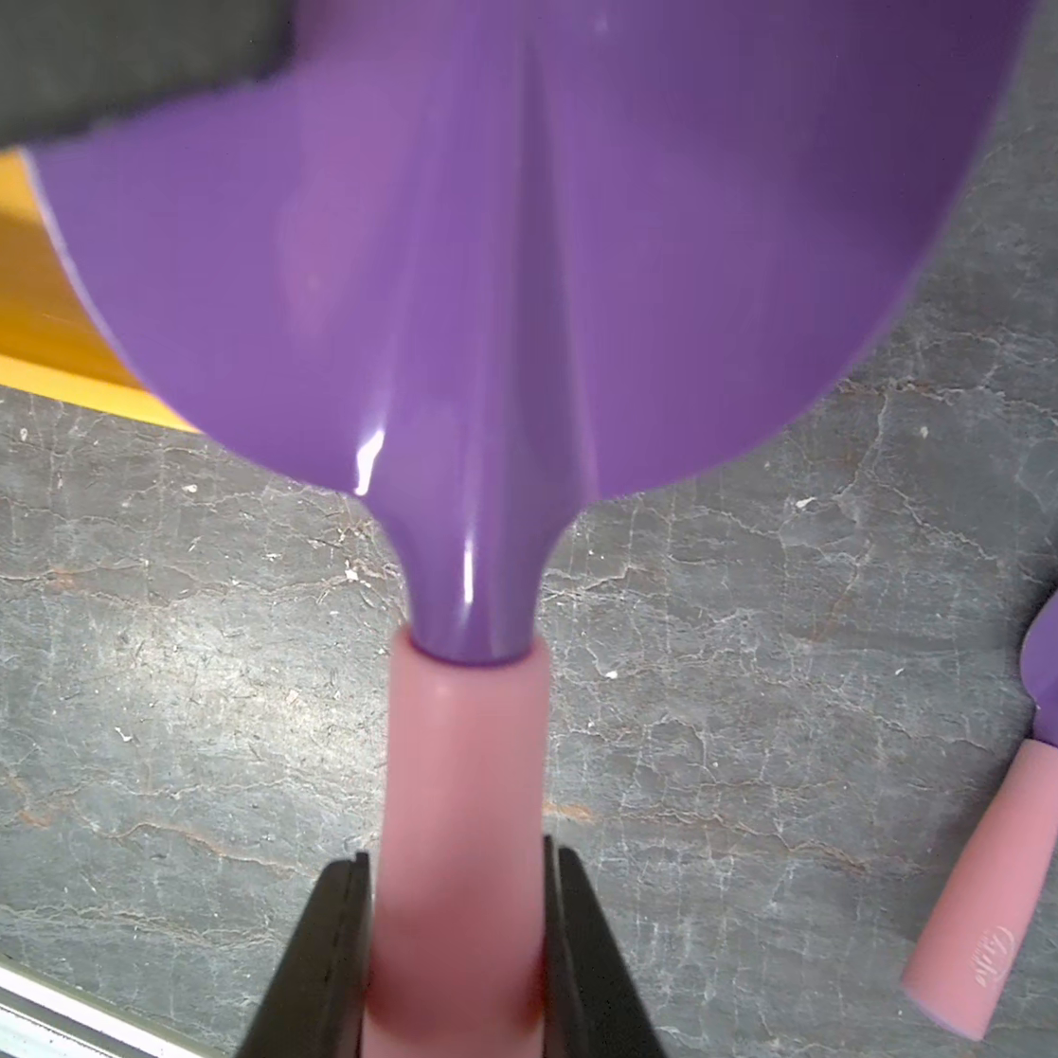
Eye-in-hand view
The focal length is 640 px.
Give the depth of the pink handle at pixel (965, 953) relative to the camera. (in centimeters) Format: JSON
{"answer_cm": 22.7}
